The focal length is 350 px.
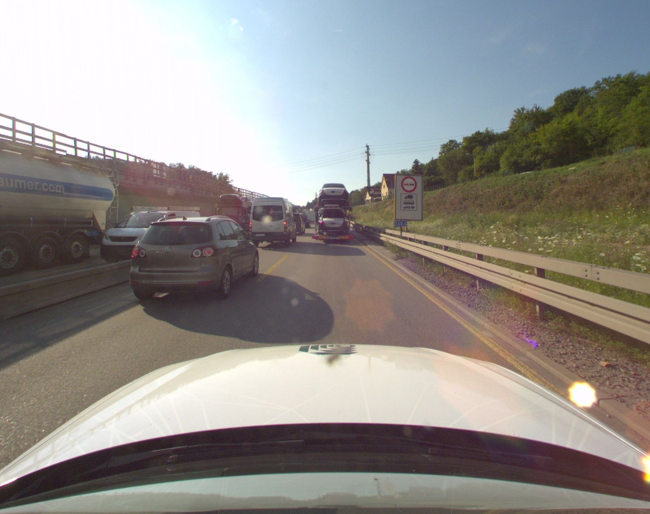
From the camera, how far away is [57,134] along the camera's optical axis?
19026mm

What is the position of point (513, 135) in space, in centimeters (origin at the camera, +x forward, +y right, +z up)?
(6978, 3932, 2510)

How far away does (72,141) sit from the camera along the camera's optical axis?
20.2m

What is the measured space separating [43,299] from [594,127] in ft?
223

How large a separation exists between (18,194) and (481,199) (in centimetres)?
3797

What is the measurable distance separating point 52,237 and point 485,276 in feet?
41.4

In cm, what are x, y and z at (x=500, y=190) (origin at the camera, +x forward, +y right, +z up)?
(3444, 1776, 671)

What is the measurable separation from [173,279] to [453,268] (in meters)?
6.23

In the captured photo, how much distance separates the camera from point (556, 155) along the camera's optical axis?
50906 millimetres

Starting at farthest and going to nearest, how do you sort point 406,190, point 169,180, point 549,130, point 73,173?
point 549,130 > point 169,180 > point 406,190 > point 73,173

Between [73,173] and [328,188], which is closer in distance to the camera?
[73,173]

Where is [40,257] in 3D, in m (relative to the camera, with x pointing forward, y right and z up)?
(10.69, -8.80, 0.02)

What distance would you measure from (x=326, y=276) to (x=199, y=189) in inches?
1401

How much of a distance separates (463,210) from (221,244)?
35.6 m

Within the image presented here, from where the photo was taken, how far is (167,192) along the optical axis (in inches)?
1293

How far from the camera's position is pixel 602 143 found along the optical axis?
48089 mm

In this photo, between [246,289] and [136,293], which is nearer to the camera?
[136,293]

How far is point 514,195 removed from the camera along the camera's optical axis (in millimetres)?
32380

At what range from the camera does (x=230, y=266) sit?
6.90m

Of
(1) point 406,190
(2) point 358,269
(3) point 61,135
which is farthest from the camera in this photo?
(3) point 61,135

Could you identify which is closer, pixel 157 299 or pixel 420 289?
pixel 157 299

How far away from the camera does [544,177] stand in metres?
31.7

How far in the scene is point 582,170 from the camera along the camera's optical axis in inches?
1110
